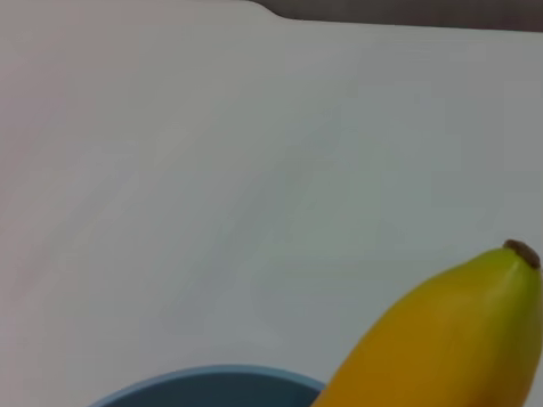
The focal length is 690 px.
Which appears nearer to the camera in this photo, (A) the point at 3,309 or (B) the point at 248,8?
(A) the point at 3,309

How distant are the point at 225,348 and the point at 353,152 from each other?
0.495 ft

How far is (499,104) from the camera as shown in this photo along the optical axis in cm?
41.2

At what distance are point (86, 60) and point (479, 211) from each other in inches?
14.62

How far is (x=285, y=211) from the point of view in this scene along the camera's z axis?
0.382m

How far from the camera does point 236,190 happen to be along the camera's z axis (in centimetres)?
40.6

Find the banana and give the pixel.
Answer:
[434,387]

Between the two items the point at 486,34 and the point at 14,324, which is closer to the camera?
the point at 14,324

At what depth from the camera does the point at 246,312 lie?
0.331 m

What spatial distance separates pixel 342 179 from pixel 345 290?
0.278 ft

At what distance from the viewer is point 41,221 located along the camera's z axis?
426mm

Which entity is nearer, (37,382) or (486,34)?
(37,382)

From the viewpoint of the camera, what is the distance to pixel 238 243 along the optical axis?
37.0cm

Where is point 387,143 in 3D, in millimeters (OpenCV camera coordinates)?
(69, -36, 408)

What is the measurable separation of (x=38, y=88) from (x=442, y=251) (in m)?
0.373

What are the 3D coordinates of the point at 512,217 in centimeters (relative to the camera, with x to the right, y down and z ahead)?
(11.9, 0.7, 33.9)

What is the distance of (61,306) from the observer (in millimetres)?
364

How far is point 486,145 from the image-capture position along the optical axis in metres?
0.385
